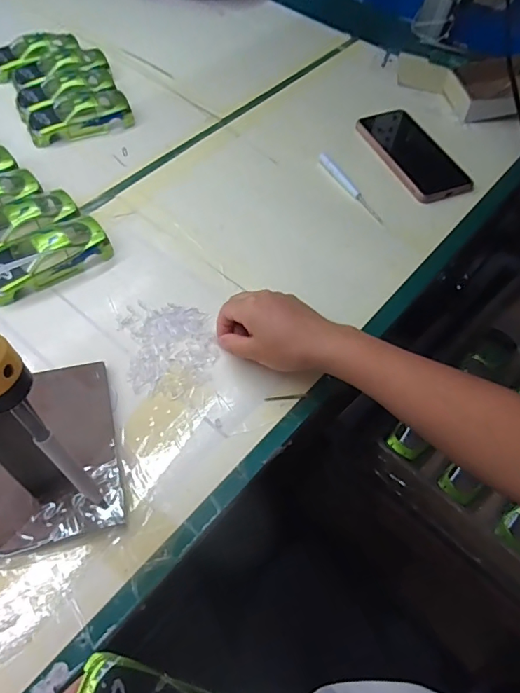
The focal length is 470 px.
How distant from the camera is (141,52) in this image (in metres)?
0.708

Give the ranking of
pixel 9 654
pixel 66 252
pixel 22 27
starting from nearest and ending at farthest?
1. pixel 9 654
2. pixel 66 252
3. pixel 22 27

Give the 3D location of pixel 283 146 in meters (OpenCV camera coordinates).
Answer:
(0.026, -0.250, 0.619)

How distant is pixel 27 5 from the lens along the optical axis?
2.417ft

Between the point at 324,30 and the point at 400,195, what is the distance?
0.381 m

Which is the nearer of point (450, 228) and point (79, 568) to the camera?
point (79, 568)

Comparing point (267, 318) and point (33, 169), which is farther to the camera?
point (33, 169)

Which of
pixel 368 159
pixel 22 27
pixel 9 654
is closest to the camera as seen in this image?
pixel 9 654

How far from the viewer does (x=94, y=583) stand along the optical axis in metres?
0.320

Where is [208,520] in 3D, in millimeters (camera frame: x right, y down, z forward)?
(-42, 139, 359)

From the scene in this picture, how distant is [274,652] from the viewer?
2.034 ft

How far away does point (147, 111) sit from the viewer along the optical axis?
633 mm

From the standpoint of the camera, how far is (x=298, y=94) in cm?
68.6

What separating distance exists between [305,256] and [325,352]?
0.600ft

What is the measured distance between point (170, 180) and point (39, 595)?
45.4 centimetres

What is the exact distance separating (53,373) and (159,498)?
0.147m

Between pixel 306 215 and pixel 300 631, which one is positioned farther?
pixel 300 631

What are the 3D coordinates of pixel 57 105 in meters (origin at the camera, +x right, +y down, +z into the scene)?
(-0.254, -0.298, 0.590)

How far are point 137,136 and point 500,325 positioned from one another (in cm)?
57.2

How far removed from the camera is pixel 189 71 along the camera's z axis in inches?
27.35

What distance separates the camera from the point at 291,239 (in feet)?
1.794

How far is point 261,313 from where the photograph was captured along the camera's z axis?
1.309 ft

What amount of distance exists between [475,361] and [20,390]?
62.5cm
